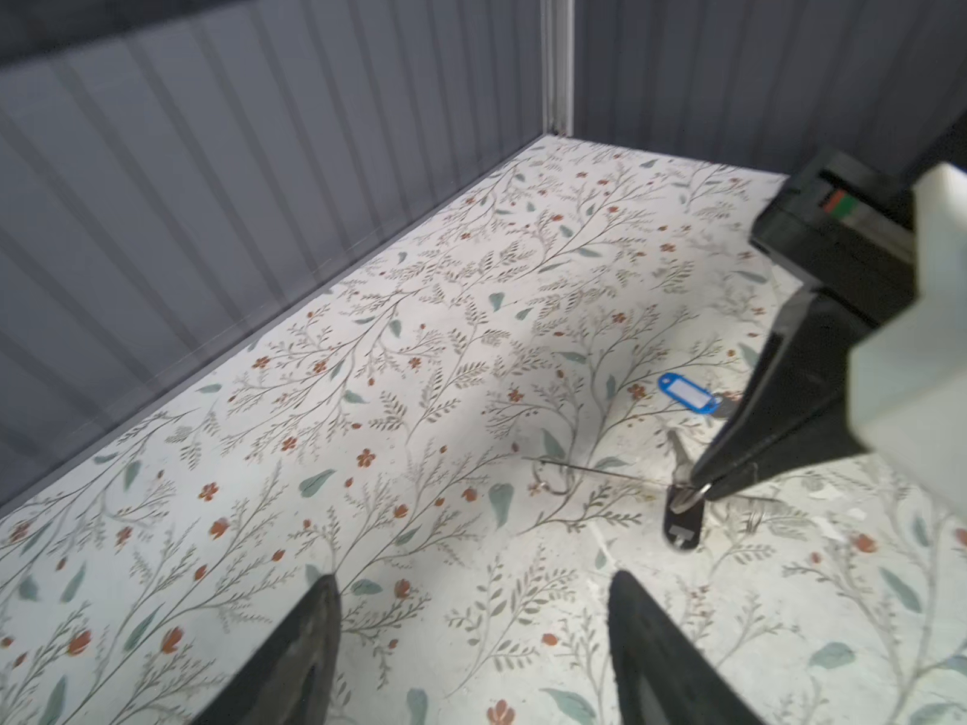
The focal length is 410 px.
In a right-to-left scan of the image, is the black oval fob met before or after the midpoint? before
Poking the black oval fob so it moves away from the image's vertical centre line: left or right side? left
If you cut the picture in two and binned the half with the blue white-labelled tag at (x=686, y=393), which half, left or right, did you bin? right
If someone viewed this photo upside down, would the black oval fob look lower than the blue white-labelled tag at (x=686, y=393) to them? no
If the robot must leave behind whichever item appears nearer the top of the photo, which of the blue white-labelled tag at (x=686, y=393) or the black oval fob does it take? the black oval fob
